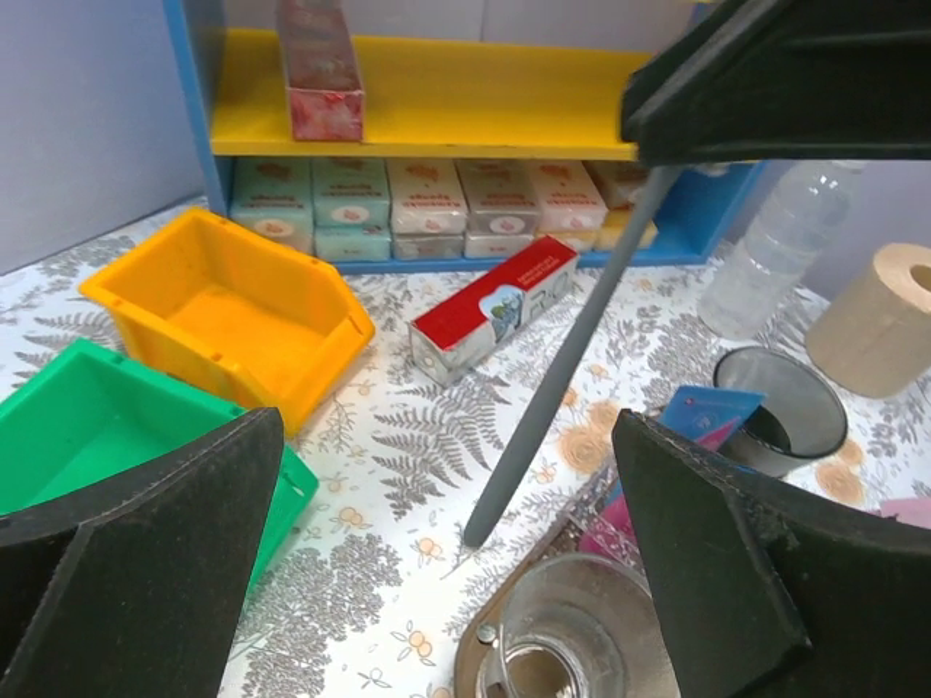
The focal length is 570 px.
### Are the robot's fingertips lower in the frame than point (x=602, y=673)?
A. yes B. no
B.

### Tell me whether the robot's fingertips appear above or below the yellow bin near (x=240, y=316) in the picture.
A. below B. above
A.

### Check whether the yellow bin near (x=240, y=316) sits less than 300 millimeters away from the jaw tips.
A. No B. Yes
A.

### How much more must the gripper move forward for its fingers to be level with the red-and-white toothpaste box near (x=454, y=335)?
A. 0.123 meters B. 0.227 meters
B.

